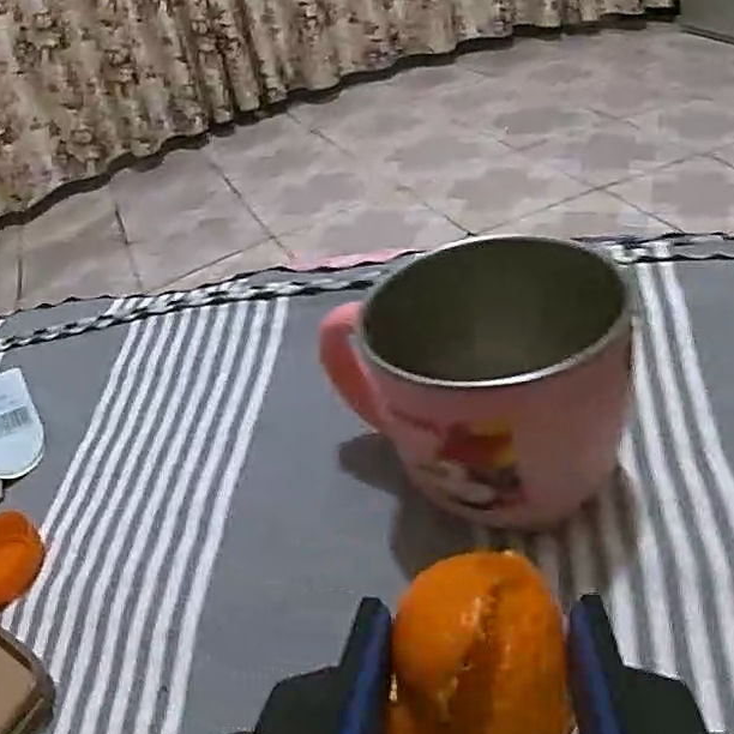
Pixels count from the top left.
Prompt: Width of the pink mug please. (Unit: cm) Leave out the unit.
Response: 8.0

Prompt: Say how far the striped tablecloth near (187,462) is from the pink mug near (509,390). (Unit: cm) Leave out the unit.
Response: 15.6

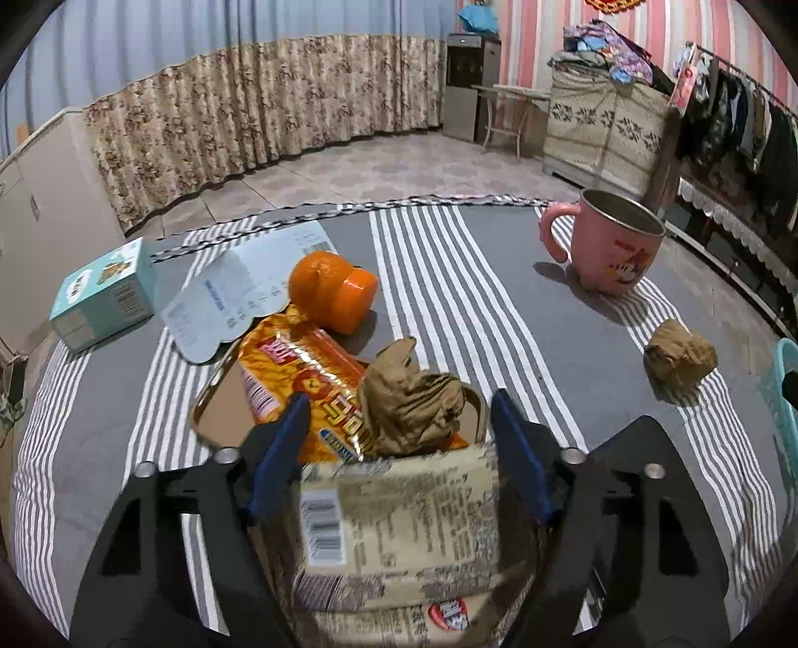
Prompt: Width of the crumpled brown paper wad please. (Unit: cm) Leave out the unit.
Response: 4.3

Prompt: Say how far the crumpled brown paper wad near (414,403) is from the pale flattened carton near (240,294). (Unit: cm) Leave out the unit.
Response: 13.2

